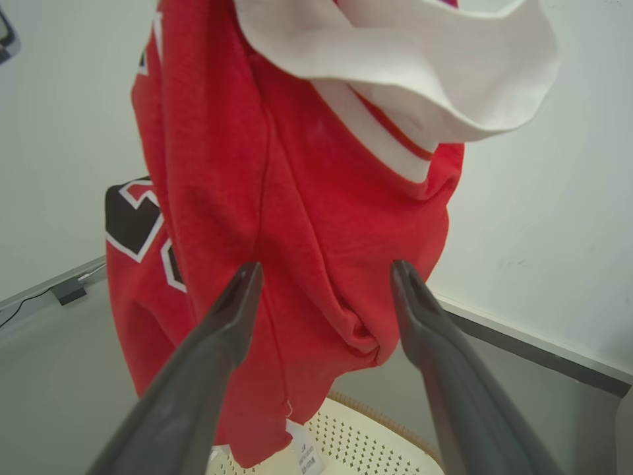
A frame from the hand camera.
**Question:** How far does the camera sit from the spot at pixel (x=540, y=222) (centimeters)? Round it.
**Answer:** 50 cm

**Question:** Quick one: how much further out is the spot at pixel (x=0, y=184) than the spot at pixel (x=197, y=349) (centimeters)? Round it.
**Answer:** 58 cm

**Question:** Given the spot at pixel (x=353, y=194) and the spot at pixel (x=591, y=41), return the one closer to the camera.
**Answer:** The spot at pixel (x=353, y=194)

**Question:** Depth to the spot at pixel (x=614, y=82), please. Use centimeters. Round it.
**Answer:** 38 cm

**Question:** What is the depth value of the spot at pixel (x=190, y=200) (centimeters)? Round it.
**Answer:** 11 cm

